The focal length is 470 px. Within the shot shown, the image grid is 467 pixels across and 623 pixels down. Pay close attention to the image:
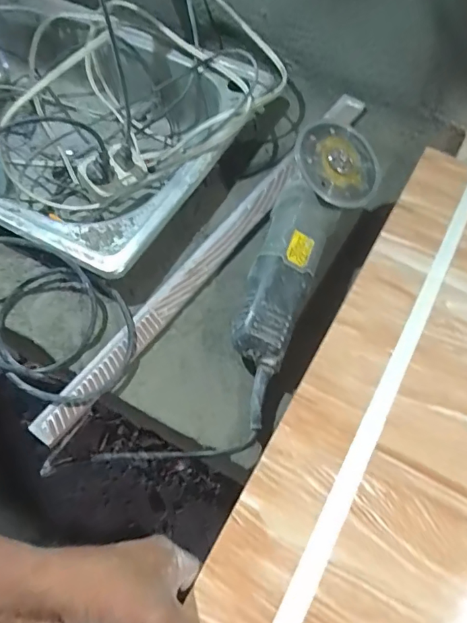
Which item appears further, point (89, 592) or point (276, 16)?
point (276, 16)

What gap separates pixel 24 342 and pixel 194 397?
194mm

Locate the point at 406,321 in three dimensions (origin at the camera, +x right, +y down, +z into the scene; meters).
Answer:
(0.168, 0.009, 0.459)

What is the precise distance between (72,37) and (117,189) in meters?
0.313

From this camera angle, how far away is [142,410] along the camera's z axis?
46.3 cm

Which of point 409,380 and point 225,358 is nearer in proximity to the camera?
point 409,380

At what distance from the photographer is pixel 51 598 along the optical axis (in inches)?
10.72

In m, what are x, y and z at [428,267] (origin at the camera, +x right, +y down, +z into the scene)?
(0.205, -0.046, 0.496)

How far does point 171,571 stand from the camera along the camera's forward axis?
31.9cm

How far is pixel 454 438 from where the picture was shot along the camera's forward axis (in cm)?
40.4

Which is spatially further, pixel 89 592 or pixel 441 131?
pixel 441 131

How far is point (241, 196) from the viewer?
23.28 inches

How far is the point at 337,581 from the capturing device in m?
0.346

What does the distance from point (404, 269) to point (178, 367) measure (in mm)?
256

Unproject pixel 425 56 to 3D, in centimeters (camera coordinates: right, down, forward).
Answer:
(25.1, -33.4, 62.0)

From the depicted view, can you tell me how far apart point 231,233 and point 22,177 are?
375 millimetres

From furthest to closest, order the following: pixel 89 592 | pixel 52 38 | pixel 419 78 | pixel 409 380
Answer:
pixel 52 38 > pixel 419 78 > pixel 409 380 > pixel 89 592

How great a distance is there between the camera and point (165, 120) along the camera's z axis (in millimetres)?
757

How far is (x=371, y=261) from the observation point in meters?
0.493

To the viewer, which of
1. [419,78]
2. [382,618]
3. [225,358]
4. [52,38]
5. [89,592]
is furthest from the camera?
[52,38]

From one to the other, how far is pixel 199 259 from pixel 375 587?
35.4 centimetres

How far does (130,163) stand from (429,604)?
1.846ft

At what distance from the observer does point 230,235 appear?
0.556m
